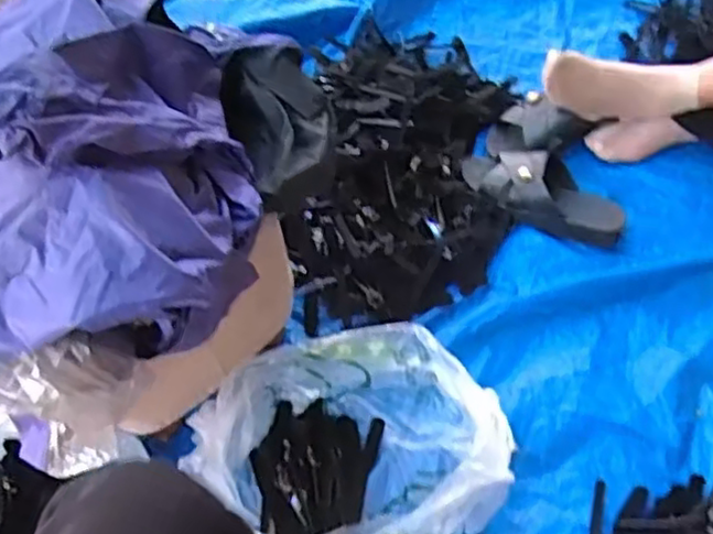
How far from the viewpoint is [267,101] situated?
0.756 metres

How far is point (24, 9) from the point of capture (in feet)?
2.233

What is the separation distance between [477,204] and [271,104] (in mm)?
375

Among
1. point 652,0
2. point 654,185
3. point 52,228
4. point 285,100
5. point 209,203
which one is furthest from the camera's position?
point 652,0

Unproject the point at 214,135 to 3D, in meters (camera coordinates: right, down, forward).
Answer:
(-0.120, -0.111, 0.636)

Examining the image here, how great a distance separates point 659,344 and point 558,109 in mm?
355

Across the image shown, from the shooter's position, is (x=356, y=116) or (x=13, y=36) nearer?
(x=13, y=36)

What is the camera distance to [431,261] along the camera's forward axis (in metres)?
0.969

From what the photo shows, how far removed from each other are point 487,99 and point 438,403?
52.1 centimetres

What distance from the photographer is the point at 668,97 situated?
1.033 metres

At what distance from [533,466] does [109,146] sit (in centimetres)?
56.2

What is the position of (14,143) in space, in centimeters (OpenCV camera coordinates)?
(-24.8, -8.9, 54.5)

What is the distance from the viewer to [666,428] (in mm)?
834

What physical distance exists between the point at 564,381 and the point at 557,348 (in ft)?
0.189

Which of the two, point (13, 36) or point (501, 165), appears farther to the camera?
point (501, 165)

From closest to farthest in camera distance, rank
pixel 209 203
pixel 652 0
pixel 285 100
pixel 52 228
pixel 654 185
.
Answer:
1. pixel 52 228
2. pixel 209 203
3. pixel 285 100
4. pixel 654 185
5. pixel 652 0

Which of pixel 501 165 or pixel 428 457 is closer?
pixel 428 457

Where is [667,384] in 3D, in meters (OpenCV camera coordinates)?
(0.359, 0.136, 0.866)

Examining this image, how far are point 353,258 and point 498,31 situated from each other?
56.5 centimetres

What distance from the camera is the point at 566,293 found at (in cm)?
94.1

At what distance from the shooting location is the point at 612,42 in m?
1.251

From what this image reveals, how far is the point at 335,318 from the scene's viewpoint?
0.961 meters

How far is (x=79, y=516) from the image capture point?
0.355 m
